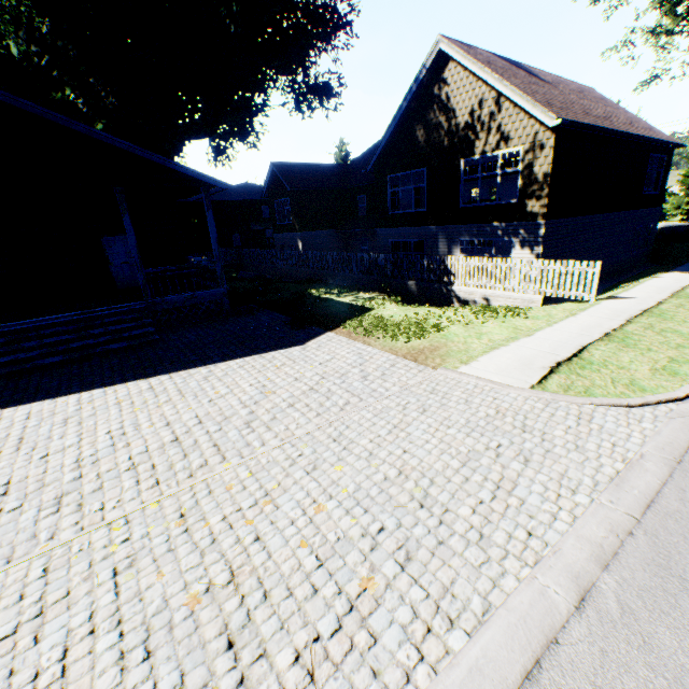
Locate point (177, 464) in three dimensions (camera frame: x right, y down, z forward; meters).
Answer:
(-2.35, 1.69, 4.84)

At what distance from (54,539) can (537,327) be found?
32.8ft

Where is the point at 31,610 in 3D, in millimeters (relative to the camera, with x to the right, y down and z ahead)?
(-2734, 2329, 3012)

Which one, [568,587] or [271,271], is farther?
[271,271]

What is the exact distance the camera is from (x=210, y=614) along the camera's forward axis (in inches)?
112

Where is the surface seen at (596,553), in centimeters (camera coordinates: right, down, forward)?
(229, 190, 312)

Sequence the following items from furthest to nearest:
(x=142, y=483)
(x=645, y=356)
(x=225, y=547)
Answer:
(x=645, y=356) > (x=142, y=483) > (x=225, y=547)

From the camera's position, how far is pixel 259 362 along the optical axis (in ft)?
27.3

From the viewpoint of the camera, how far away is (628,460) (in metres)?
4.22

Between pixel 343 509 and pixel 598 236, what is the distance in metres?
19.9

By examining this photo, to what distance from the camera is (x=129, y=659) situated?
2.57m

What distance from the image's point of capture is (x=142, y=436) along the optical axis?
559 centimetres

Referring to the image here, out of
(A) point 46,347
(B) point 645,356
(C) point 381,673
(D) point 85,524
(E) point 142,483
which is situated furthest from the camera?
(A) point 46,347

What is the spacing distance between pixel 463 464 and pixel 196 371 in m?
6.23

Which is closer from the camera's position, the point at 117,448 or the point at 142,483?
the point at 142,483

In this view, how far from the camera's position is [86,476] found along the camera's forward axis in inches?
187

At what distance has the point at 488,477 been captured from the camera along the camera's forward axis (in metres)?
4.10

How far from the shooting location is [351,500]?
3.90 metres

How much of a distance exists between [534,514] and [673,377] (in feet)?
14.9

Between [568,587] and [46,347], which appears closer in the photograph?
[568,587]

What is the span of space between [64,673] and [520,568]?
3.68 meters

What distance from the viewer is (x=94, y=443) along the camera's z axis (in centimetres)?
551

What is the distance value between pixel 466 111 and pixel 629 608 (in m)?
17.9
